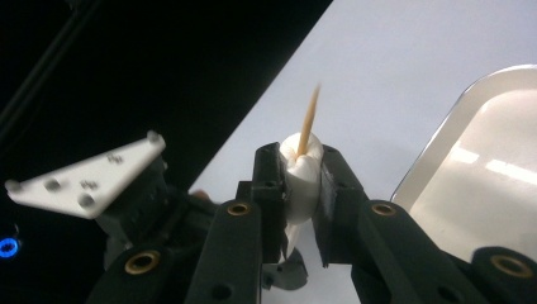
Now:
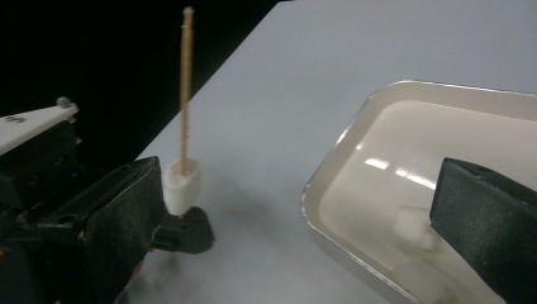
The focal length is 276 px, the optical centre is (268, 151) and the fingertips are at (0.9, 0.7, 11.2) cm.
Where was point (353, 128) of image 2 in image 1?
[454, 121]
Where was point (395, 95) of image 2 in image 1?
[504, 84]
